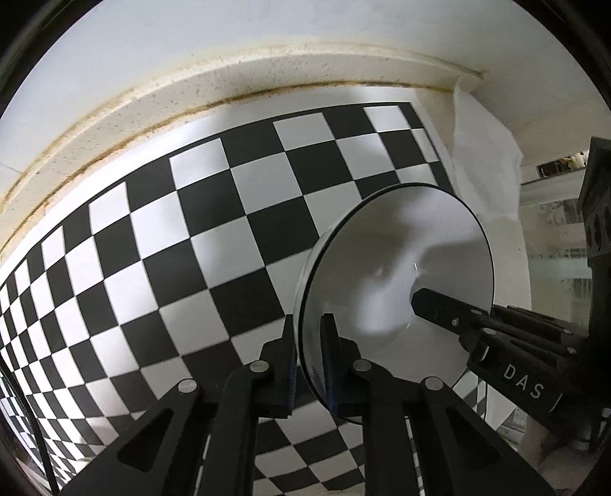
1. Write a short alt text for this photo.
Black grippers reach toward a white, dark-rimmed bowl over a black-and-white checkered surface.
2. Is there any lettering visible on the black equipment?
Yes, there are pale letters on the black part at the right.
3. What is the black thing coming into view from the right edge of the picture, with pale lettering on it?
part of a gripper or robot arm
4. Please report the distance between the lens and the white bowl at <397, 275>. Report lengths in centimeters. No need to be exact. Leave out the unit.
15
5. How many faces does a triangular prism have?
five faces
